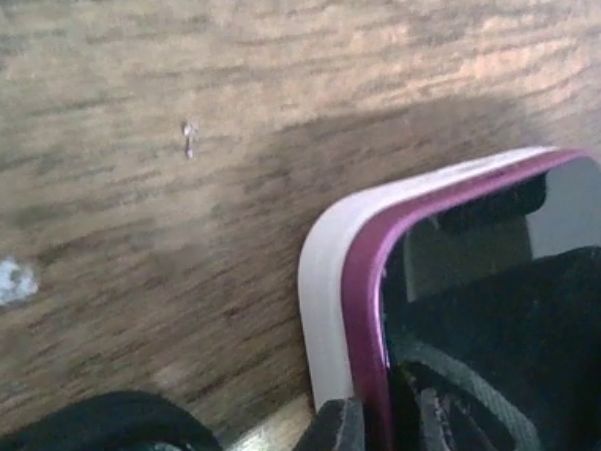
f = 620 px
Question: Estimate the distance from the camera to pixel (141, 374). [millimeters] Tell me briefly.
Answer: Estimated at 92 mm.

Question: Depth reading at pixel (68, 300) (millimeters)? Tell me briefly.
Answer: Approximately 86 mm.

Question: How much distance lies between pixel (141, 374) and pixel (444, 190), point to point (millimeters)? Tell me briefly.
Answer: Somewhere around 55 mm.

Question: what is distance of pixel (272, 2) to the camera
[millimeters] Tell me briefly.
Answer: Depth: 97 mm.

